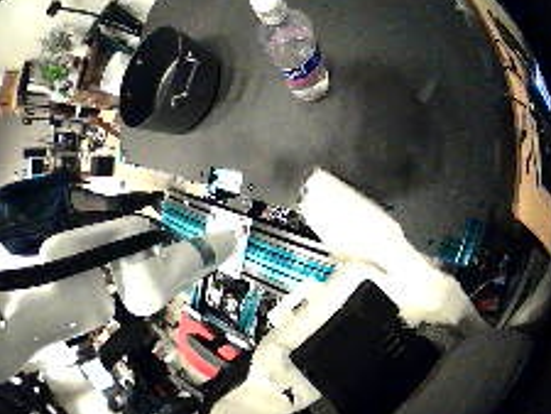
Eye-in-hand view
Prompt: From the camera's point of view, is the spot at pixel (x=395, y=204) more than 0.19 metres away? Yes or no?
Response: yes

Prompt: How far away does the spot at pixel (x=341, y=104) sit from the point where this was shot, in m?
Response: ~0.321 metres

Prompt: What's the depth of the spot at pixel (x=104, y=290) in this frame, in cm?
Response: ~17.9 centimetres

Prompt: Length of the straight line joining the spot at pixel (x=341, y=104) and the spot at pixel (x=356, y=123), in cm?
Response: ~4.6 centimetres

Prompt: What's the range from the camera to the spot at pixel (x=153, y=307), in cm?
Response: ~22.9 centimetres

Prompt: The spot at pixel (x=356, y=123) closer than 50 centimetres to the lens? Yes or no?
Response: yes

